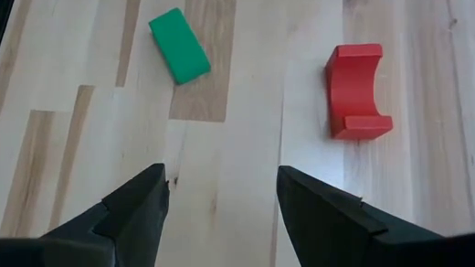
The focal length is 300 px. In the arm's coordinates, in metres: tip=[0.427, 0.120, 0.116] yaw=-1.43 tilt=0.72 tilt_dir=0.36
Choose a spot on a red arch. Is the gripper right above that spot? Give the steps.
Red arch: pixel (358, 123)
Going straight down, the gripper lands at: (240, 202)
Error right in the picture ≈ 0.078 m
Error up in the picture ≈ 0.044 m
Picture right, in the arm's axes = (cos(yaw), sin(yaw)) = (cos(-1.43), sin(-1.43)) = (0.140, -0.990)
Picture up, in the arm's axes = (-sin(yaw), cos(yaw)) = (0.990, 0.140)
Move = error right * picture right + error up * picture up = 0.078 * (0.140, -0.990) + 0.044 * (0.990, 0.140) = (0.054, -0.071) m
Goal = tip + move = (0.427, 0.120) + (0.054, -0.071) = (0.481, 0.049) m
Distance to move = sqrt(0.054^2 + (-0.071)^2) = 0.089 m
Lined up (within 0.02 m)? 0.089 >= 0.02, so no
